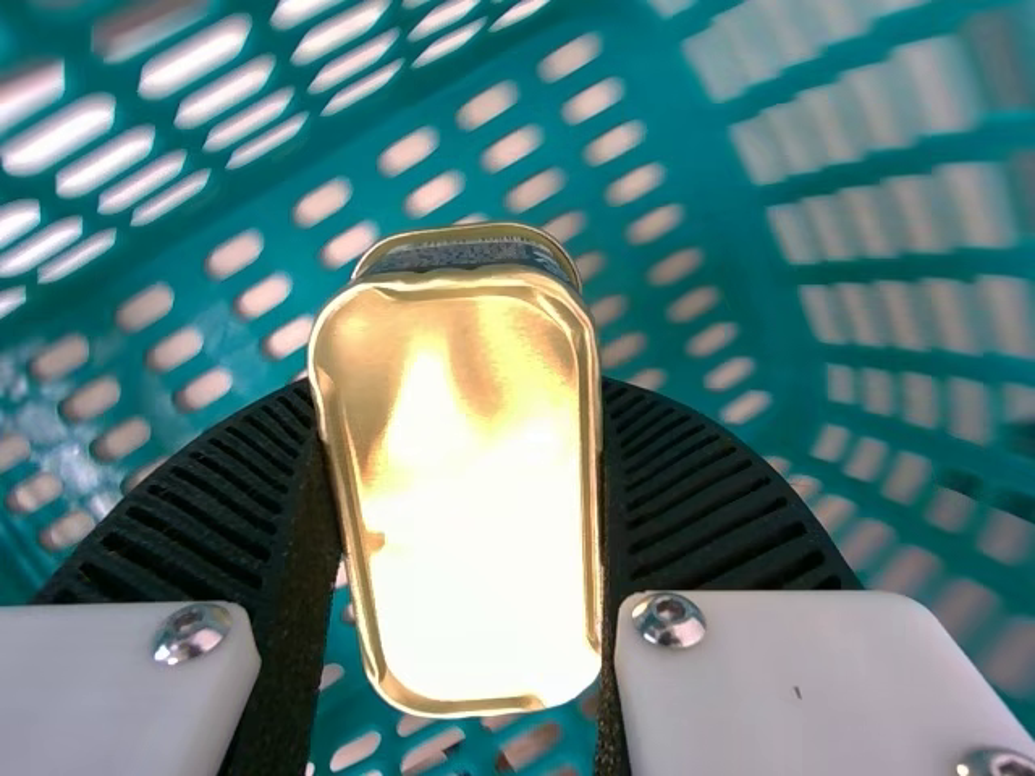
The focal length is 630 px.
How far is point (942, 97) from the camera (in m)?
0.166
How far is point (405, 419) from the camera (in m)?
0.107
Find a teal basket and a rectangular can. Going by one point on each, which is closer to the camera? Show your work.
Teal basket: at (785, 186), depth ≈ 23.1 cm
Rectangular can: at (455, 367), depth ≈ 10.4 cm
Comparison: 10.4 < 23.1
Closer: rectangular can
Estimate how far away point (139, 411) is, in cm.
23.5
